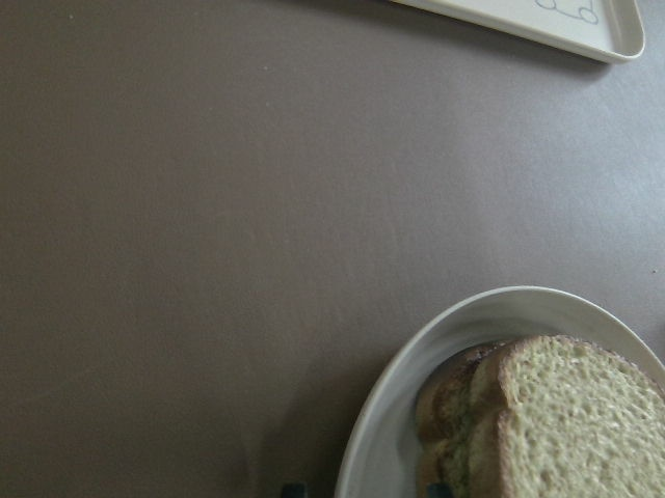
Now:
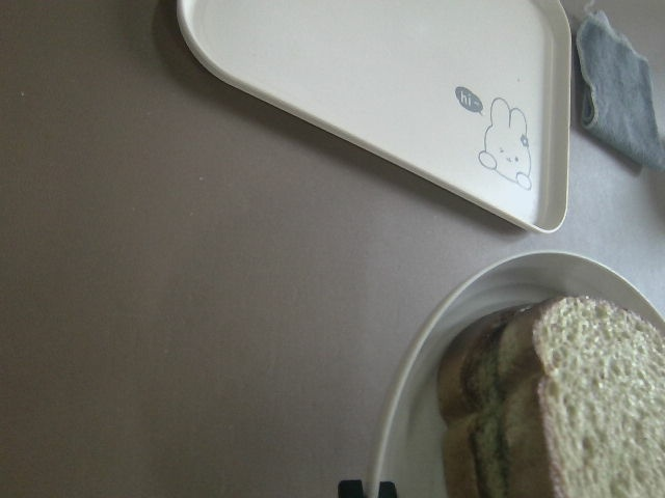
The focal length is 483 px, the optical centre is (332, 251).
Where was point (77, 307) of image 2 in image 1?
[186, 214]
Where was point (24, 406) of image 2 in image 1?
[165, 317]
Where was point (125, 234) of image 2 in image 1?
[209, 136]
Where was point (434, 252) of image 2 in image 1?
[519, 103]
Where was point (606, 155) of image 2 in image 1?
out of view
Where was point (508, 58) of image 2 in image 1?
out of view
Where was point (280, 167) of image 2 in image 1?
[338, 44]
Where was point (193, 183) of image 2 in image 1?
[259, 74]
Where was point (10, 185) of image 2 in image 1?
[87, 106]
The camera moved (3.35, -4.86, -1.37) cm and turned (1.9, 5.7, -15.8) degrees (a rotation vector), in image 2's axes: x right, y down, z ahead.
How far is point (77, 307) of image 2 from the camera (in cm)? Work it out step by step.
In image 1: (186, 214)
Lens distortion: small
With the camera's turn undone = (186, 214) rotated by (-1.9, -5.7, 15.8) degrees = (147, 183)
Disparity in y = 183 - 307 = -124 px
Pixels from centre = 183 - 251 = -68 px
Depth = (focal length × move down - pixels from centre × move ahead) / disparity = (483 × (-4.86) - (-68) × (-1.37)) / (-124) = (-2347.38 - 93.16) / (-124) = -2440.54 / (-124) = 19.7 cm
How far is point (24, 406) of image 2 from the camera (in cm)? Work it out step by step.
In image 1: (165, 317)
Lens distortion: small
With the camera's turn undone = (165, 317) rotated by (-1.9, -5.7, 15.8) degrees = (94, 279)
Disparity in y = 279 - 406 = -127 px
Pixels from centre = 279 - 251 = 28 px
Depth = (focal length × move down - pixels from centre × move ahead) / disparity = (483 × (-4.86) - 28 × (-1.37)) / (-127) = (-2347.38 - (-38.36)) / (-127) = -2309.02 / (-127) = 18.2 cm
